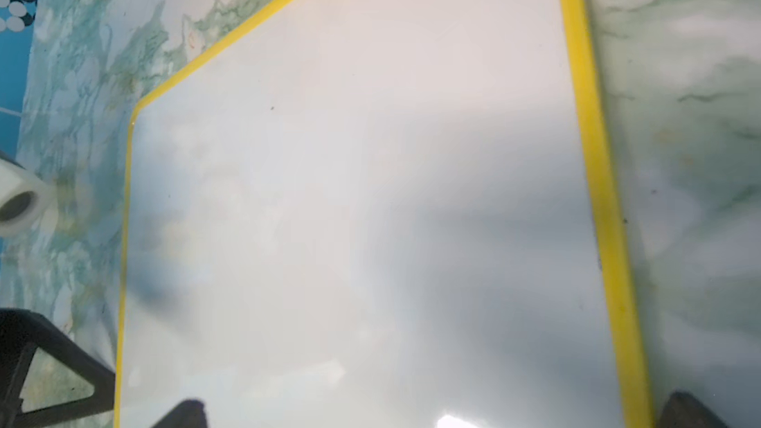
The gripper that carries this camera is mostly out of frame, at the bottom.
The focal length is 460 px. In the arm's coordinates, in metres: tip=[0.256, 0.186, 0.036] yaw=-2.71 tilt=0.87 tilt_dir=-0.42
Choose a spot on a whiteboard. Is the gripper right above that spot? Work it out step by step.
Whiteboard: at (363, 289)
Where the gripper would land: (493, 389)
Error right in the image ≈ -0.047 m
Error up in the image ≈ 0.020 m
Image right, in the arm's axes = (cos(yaw), sin(yaw)) = (cos(-2.71), sin(-2.71)) = (-0.908, -0.418)
Image up, in the arm's axes = (-sin(yaw), cos(yaw)) = (0.418, -0.908)
Move = error right × image right + error up × image up = -0.047 × (-0.908, -0.418) + 0.020 × (0.418, -0.908) = (0.051, 0.001) m
New position = tip + move = (0.256, 0.186) + (0.051, 0.001) = (0.307, 0.187) m
Length of the move = √(0.051² + 0.001²) = 0.051 m
Lined up (within 0.02 m)? 0.051 ≥ 0.02, so no
